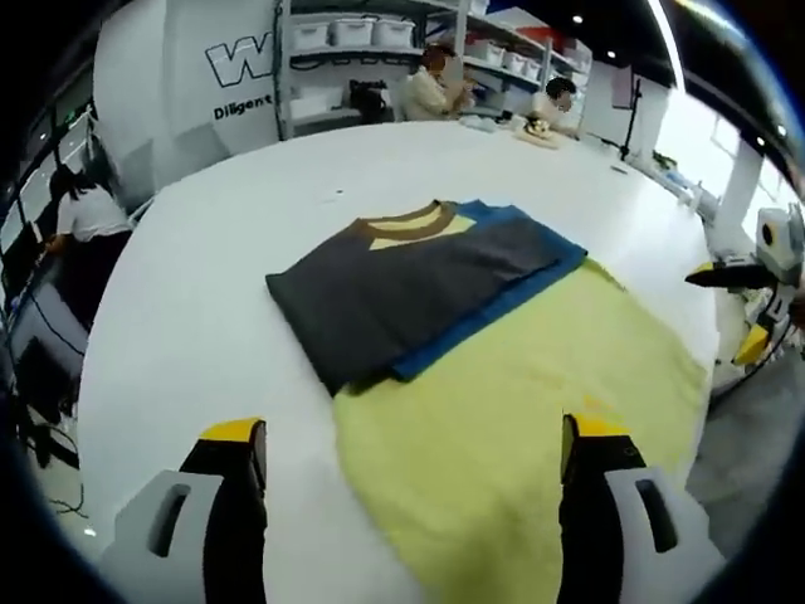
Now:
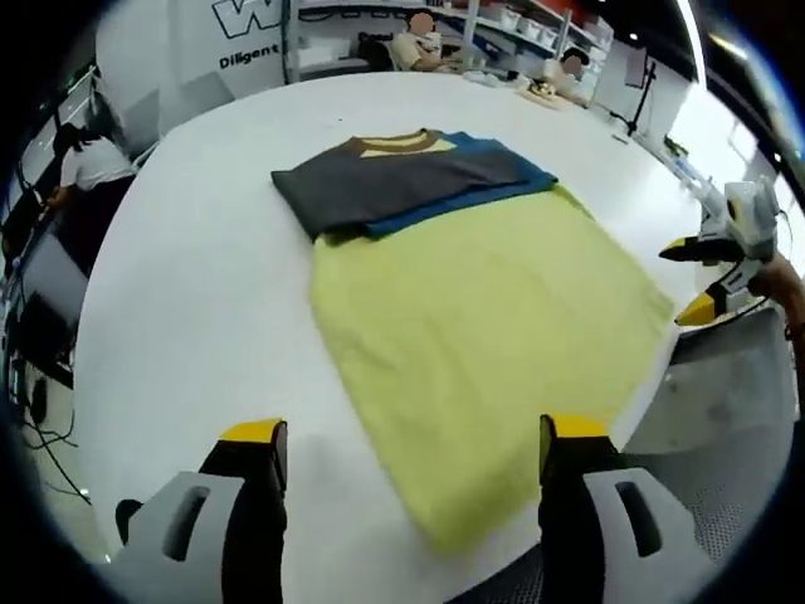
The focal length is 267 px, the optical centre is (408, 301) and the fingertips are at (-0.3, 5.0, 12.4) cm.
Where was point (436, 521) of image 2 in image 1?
out of view
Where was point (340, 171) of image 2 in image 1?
[350, 278]
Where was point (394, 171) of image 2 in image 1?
[414, 274]
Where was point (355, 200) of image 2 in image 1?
[376, 328]
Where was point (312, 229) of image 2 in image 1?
[329, 378]
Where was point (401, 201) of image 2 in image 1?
[431, 322]
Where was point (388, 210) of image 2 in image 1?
[417, 339]
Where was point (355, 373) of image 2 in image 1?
[405, 547]
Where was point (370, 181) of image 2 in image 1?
[389, 294]
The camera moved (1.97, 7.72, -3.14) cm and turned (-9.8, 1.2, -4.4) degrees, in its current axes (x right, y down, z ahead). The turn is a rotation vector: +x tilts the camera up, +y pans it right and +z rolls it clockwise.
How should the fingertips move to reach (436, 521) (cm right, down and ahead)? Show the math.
In image 1: out of view, so can't triangulate
Estimated depth ≈ 11.5 cm
Right of the camera ≈ 1.6 cm
Down from the camera ≈ 12.7 cm
Offset = (right, down, depth) − fingertips = (1.6, 12.7, 11.5) − (-0.3, 5.0, 12.4) = (1.9, 7.7, -0.9) cm
Between the fingers? no
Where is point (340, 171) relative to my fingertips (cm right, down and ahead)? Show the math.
In image 1: (350, 278)
Lens distortion: too large to triangulate
Estimated depth ≈ 27.2 cm
Right of the camera ≈ -7.8 cm
Down from the camera ≈ -14.8 cm
Offset = (right, down, depth) − fingertips = (-7.8, -14.8, 27.2) − (-0.3, 5.0, 12.4) = (-7.5, -19.8, 14.8) cm
Between the fingers? no
